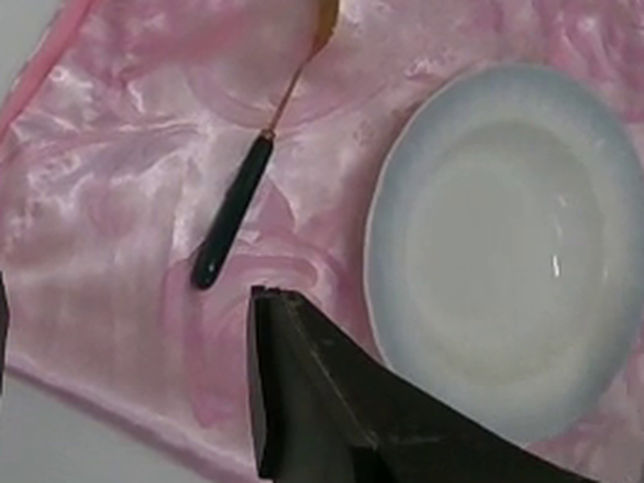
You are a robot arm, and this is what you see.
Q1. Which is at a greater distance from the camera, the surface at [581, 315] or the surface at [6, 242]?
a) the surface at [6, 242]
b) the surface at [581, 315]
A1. b

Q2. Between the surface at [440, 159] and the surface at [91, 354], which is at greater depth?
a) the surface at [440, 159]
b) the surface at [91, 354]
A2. a

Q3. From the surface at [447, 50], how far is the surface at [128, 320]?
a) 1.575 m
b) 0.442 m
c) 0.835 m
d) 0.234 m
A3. d

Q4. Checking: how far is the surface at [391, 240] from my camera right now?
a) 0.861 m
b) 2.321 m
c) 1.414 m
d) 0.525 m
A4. d

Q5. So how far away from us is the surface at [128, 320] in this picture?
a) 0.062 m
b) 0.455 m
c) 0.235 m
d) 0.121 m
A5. b

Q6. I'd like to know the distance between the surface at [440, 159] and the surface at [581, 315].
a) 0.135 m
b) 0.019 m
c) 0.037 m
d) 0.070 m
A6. a

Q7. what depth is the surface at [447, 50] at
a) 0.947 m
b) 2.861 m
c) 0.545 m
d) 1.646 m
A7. c

